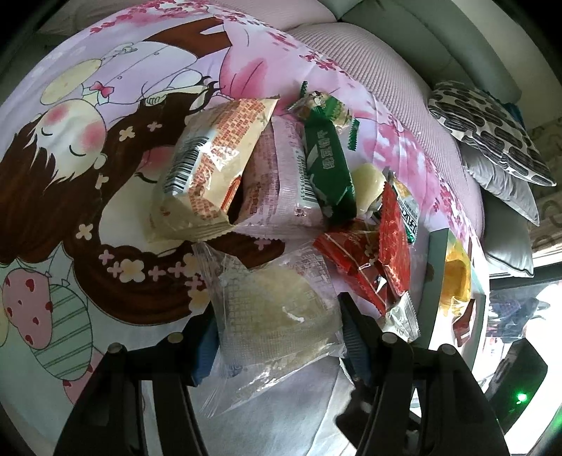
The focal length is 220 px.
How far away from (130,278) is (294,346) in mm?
103

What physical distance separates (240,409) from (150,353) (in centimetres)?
9.6

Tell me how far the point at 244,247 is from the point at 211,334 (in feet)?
0.220

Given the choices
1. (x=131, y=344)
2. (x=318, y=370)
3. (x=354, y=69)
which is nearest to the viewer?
(x=131, y=344)

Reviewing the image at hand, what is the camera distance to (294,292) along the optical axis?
10.0 centimetres

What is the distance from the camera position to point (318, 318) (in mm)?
98

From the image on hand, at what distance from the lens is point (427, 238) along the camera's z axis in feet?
0.794

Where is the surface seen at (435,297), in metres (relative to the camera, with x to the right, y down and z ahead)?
(0.177, 0.064, 0.194)

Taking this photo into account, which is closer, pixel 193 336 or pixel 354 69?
pixel 193 336

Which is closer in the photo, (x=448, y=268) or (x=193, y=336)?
(x=193, y=336)

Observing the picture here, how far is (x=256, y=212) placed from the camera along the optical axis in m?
0.118

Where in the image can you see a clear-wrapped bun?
[278, 316]

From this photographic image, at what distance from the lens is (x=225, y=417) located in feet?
0.365

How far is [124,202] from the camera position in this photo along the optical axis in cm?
11.2

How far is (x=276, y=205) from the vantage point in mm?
122

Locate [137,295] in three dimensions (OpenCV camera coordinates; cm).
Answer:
(-8.6, 3.3, 10.7)

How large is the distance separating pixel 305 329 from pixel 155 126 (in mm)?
167

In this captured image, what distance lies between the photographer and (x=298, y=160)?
0.426 feet
